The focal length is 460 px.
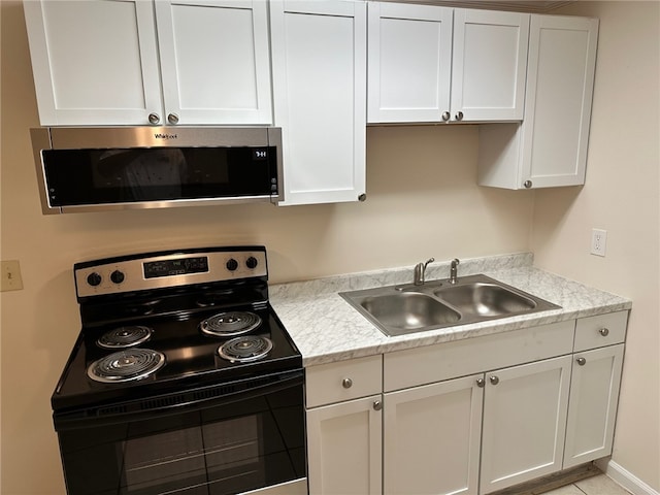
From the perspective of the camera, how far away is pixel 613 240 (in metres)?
2.09

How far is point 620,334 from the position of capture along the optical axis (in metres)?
2.06

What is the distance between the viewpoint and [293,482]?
5.46ft

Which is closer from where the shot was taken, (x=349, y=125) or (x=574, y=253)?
(x=349, y=125)

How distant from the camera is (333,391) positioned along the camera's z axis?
5.41ft

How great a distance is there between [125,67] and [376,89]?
91cm

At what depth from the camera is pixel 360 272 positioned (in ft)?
7.45

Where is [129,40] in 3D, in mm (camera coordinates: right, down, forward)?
(-645, -665, 1475)

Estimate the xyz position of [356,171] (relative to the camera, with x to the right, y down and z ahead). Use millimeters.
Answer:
(106, -305, 1847)

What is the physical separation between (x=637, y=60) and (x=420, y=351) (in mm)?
1509

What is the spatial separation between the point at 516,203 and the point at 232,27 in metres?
1.72

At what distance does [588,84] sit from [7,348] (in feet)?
8.97

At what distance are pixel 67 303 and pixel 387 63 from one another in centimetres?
161

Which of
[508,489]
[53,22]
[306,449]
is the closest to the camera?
[53,22]

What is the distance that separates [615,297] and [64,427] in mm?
2210

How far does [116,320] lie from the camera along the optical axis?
1.84 metres

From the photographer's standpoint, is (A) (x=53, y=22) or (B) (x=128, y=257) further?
(B) (x=128, y=257)

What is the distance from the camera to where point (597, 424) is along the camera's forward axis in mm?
2141

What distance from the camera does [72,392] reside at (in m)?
1.36

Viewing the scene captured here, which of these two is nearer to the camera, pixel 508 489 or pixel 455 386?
pixel 455 386

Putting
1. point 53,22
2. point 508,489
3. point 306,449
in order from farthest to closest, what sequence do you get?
point 508,489, point 306,449, point 53,22

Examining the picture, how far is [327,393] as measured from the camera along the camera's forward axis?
1.64 m

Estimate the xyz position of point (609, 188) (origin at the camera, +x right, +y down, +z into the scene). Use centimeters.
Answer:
(128, -27, 209)
